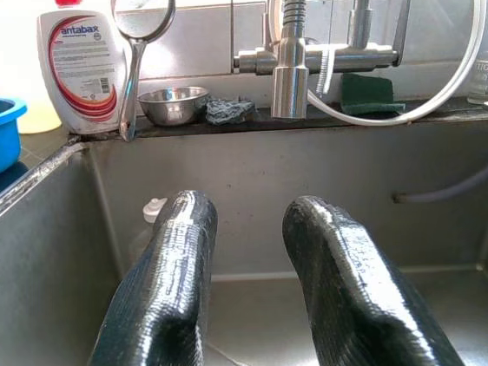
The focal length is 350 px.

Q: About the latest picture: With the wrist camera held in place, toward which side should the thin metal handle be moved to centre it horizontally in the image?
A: right
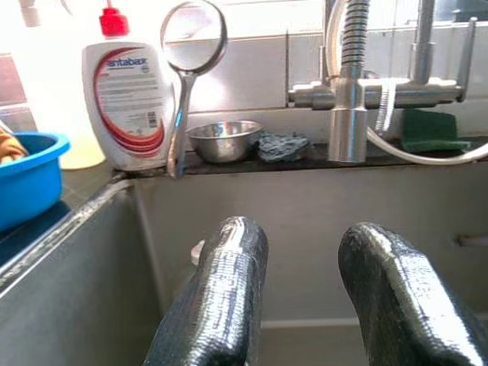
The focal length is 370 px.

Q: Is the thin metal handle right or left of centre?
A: right
